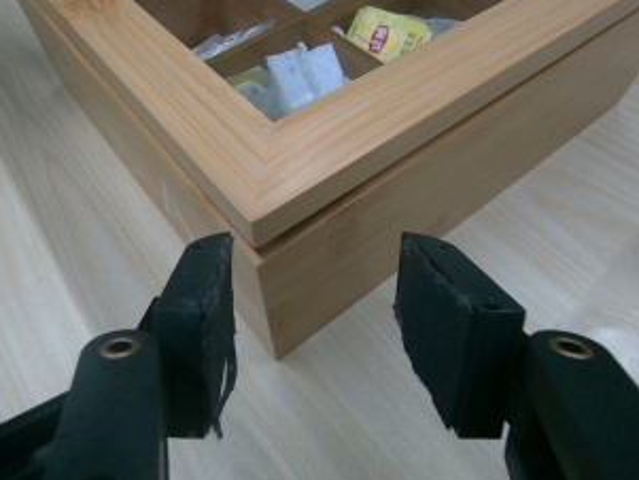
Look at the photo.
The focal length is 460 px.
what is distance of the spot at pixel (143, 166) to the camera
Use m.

0.190 meters

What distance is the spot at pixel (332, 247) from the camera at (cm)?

14.3 centimeters

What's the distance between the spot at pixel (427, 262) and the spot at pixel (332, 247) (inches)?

2.2 inches

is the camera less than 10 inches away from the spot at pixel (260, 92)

Yep

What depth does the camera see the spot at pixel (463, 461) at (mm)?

163 millimeters

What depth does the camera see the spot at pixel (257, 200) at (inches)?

4.3 inches

